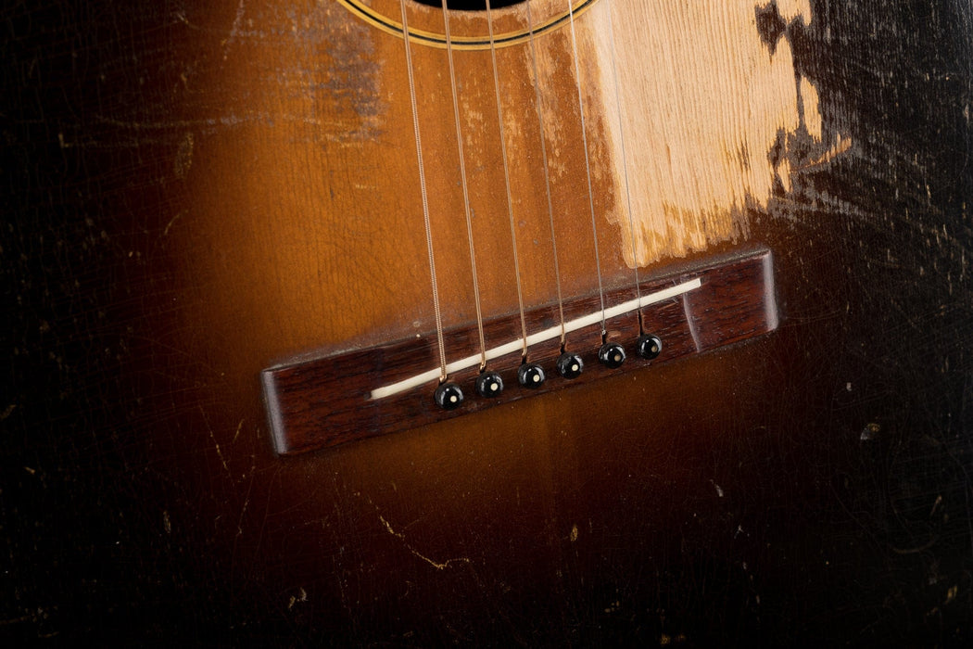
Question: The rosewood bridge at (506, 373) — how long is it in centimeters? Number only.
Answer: 15.4

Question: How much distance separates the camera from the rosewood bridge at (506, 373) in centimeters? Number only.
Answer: 39.0

